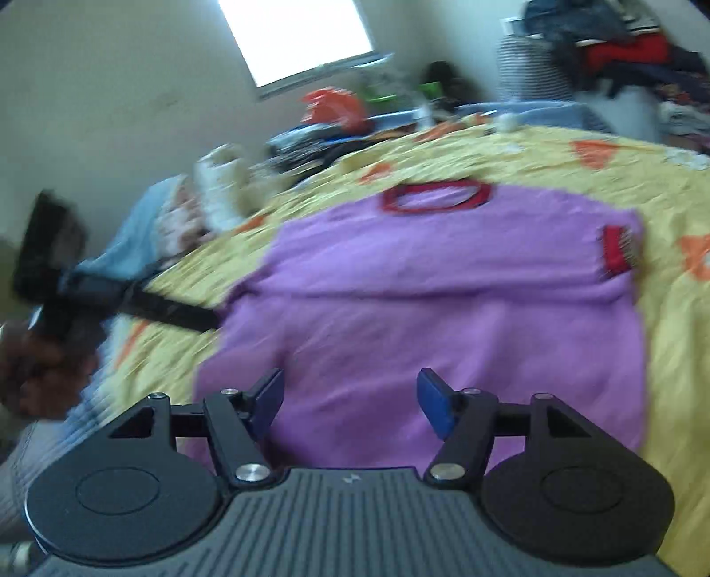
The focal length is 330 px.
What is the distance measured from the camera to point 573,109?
0.654 metres

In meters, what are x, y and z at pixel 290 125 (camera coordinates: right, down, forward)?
(-0.439, -1.210, 2.076)

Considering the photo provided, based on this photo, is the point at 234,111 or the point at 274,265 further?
the point at 234,111

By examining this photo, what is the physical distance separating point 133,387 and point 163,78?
2152mm

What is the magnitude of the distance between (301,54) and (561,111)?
2.024m

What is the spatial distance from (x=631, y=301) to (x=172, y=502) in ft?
0.945

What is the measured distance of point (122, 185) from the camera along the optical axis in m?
1.658

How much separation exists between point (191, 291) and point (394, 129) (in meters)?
0.865

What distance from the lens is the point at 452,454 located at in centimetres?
6.2

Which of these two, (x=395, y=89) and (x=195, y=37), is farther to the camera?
(x=395, y=89)

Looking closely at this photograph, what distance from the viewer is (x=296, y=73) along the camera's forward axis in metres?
1.967

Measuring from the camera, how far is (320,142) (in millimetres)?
1100

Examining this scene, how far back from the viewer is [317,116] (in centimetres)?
142.4

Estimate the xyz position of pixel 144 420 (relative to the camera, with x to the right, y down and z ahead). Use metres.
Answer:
(-0.057, 0.033, 0.074)

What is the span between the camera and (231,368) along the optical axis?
0.257 metres

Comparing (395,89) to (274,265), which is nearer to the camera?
(274,265)

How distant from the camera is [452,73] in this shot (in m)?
2.289

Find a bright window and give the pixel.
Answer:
(297, 35)
